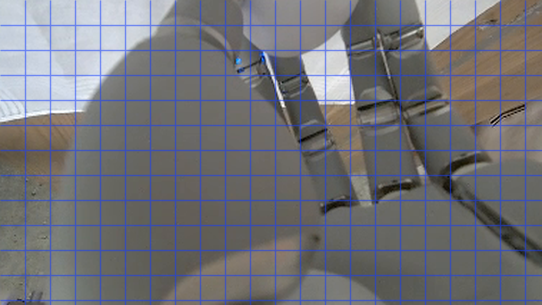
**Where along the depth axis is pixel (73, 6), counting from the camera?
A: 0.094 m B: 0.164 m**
B: 0.164 m

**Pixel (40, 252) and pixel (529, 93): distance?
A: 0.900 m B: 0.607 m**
A: 0.900 m

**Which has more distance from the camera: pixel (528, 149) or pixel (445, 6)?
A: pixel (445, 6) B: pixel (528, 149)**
B: pixel (528, 149)

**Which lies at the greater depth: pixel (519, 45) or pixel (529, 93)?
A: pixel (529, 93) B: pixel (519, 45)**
A: pixel (529, 93)

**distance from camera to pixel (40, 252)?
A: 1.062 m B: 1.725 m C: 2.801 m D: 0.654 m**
D: 0.654 m

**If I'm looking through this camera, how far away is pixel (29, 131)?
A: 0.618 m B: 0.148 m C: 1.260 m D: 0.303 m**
D: 0.303 m

